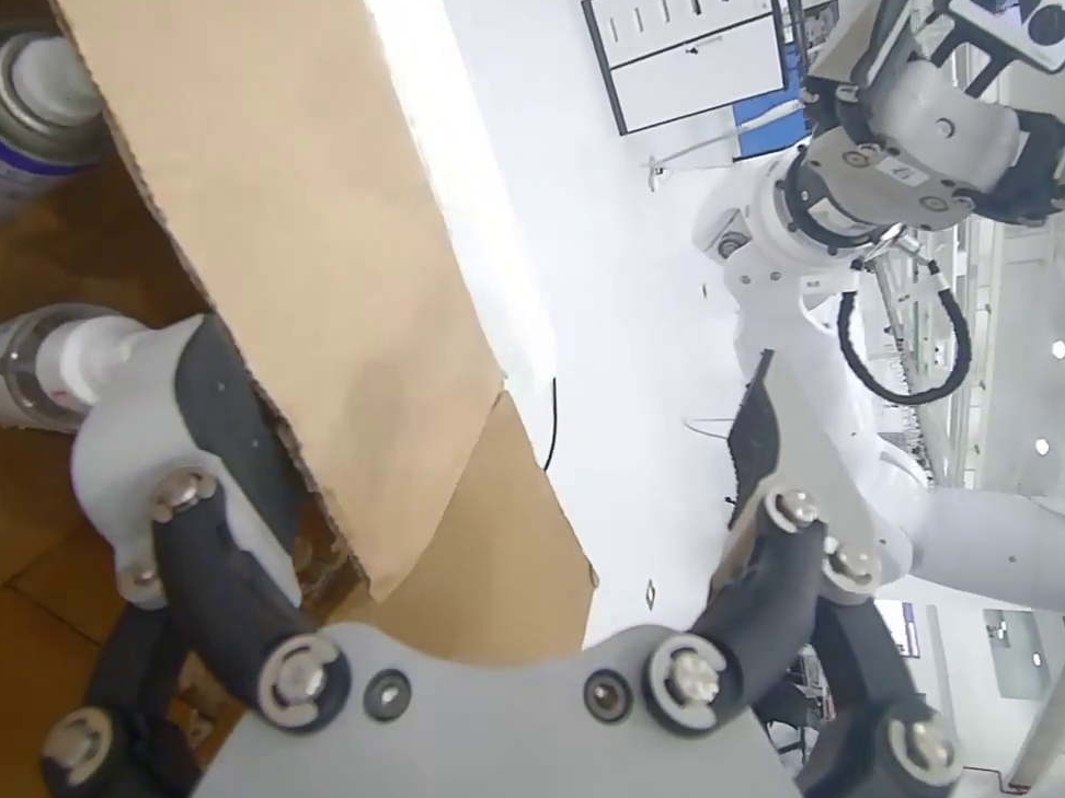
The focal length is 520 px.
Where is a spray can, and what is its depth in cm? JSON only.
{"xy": [42, 365], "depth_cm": 13.7}
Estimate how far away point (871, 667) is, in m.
0.068
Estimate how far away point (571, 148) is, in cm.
220.3
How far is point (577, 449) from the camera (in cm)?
201.9
